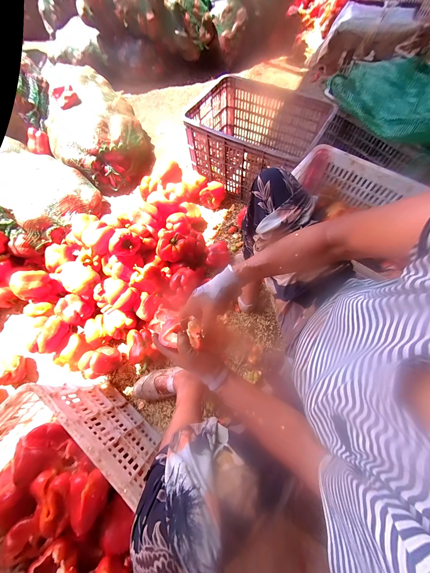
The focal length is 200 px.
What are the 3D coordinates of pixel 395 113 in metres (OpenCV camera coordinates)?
(0.613, -0.588, 0.692)

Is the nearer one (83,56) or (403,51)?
(403,51)

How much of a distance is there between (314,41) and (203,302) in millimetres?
2544

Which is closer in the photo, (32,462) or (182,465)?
(182,465)

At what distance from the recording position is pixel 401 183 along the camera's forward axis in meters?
0.631

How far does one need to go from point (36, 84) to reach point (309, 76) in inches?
62.68

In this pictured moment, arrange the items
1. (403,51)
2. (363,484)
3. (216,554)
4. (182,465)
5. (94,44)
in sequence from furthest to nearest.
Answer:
(94,44) → (403,51) → (182,465) → (216,554) → (363,484)

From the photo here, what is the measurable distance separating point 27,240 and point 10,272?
144mm

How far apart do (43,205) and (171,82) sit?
130.2 centimetres

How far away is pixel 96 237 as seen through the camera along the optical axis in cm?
71.5

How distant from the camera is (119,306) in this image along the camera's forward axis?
2.236 feet

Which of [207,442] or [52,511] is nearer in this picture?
[207,442]

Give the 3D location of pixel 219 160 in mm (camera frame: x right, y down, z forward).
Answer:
(20, -536, 867)

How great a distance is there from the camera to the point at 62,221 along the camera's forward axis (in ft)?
2.827

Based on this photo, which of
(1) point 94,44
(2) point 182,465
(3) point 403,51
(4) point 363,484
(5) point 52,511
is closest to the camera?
(4) point 363,484

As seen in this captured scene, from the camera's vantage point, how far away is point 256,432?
1.152ft

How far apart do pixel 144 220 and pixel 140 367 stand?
0.547m

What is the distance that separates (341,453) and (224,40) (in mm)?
2183

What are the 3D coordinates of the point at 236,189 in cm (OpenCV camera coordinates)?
(10.1, -45.8, 96.7)

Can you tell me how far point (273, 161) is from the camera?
2.410 ft

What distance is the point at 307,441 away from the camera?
322 millimetres

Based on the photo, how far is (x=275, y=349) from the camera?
71.3 cm

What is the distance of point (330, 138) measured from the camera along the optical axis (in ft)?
2.964
